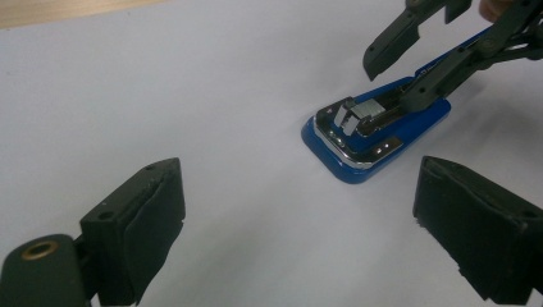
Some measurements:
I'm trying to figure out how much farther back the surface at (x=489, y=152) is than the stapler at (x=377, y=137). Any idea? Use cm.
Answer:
3.3 cm
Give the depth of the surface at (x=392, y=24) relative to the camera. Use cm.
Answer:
18.0 cm
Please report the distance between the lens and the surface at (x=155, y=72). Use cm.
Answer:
22.1 cm
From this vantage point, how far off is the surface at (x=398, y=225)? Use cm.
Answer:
17.0 cm
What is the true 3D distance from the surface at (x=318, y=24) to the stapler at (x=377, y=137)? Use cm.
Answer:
17.6 cm
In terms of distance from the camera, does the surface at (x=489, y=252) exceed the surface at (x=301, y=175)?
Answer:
nope
